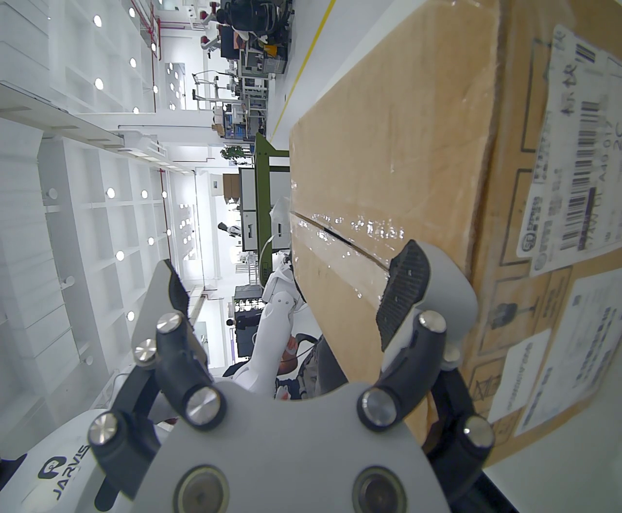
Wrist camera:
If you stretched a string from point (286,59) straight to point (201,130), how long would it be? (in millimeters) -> 2788 millimeters or so.
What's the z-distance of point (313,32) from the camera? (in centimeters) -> I'd estimate 228.6 centimeters.
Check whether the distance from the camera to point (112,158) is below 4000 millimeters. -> nope
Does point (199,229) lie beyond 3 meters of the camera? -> yep
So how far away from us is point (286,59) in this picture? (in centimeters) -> It's about 344.6 centimeters away.
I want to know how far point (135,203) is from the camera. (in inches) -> The depth is 217.4 inches.
